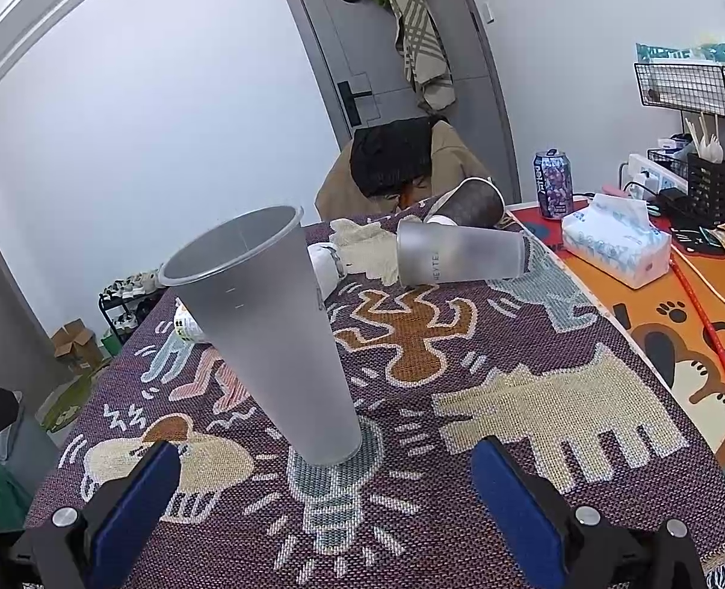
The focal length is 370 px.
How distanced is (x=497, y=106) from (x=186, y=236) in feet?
6.072

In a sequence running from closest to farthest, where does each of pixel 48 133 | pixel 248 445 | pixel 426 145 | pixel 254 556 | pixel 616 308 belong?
pixel 254 556 → pixel 248 445 → pixel 616 308 → pixel 426 145 → pixel 48 133

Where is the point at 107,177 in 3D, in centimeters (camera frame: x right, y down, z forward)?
(-146.3, -74.1, 172.0)

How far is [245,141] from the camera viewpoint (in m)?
1.728

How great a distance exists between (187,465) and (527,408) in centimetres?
30.1

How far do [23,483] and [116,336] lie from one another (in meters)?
1.255

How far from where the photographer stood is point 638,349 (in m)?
0.268

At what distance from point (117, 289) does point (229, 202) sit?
0.868 meters

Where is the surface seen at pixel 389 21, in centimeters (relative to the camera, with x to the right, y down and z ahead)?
(17.2, -134.9, 145.3)

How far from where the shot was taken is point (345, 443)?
0.258 m

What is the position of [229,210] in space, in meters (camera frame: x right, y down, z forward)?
(-0.713, -0.470, 1.896)

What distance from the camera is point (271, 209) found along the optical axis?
218mm

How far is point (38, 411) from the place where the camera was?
72.37 inches

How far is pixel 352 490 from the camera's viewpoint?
0.786 ft

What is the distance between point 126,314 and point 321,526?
227.6 cm

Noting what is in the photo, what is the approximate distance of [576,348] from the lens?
30.1cm

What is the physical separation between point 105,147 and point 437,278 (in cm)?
213.7

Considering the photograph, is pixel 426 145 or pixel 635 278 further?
pixel 426 145

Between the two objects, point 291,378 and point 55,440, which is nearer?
point 291,378

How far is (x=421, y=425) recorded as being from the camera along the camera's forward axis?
279 mm

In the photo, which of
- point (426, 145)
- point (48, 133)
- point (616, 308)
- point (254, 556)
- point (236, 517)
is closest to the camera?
point (254, 556)

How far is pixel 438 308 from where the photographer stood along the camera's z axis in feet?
1.370
